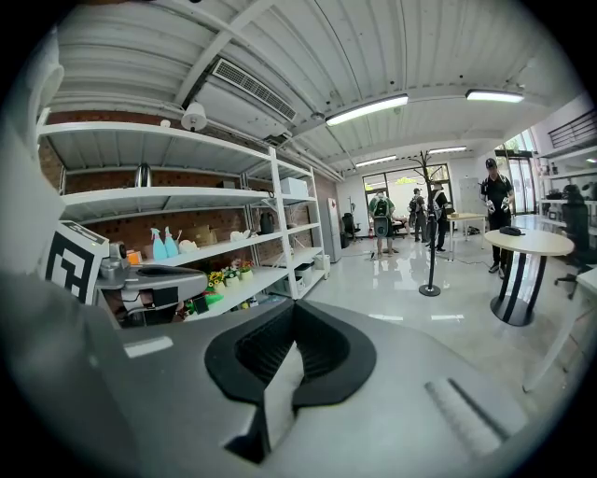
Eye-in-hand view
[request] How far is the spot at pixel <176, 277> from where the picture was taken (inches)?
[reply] The depth is 5.0 in.
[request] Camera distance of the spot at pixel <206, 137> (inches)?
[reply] Looks like 31.6 in.
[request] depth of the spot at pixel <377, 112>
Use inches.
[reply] It's about 71.6 in away.
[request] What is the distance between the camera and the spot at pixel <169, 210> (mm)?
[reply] Somewhere near 1011 mm.
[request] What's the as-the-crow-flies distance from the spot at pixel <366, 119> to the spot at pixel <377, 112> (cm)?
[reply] Just about 25.5 cm.
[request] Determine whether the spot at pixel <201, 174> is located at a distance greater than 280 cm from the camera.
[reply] No
